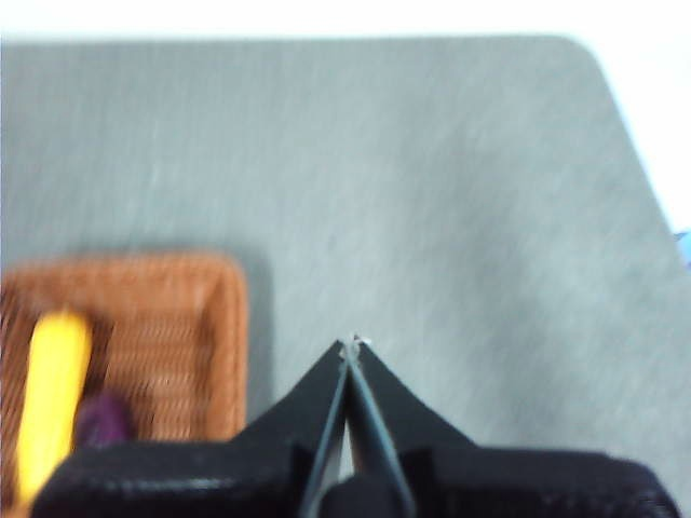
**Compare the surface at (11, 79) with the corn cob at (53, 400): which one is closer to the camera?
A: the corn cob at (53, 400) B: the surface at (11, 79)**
A: the corn cob at (53, 400)

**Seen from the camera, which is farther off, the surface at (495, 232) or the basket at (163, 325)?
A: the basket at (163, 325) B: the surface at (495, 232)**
B: the surface at (495, 232)

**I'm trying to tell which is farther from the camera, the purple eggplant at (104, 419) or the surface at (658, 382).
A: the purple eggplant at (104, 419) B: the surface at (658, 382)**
B: the surface at (658, 382)

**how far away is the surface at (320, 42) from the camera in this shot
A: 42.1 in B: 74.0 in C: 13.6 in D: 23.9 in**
D: 23.9 in

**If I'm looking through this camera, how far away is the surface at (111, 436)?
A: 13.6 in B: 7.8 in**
A: 13.6 in

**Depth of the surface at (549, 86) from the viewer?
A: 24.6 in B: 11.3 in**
A: 24.6 in

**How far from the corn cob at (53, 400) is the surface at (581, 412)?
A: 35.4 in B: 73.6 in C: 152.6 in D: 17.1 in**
D: 17.1 in

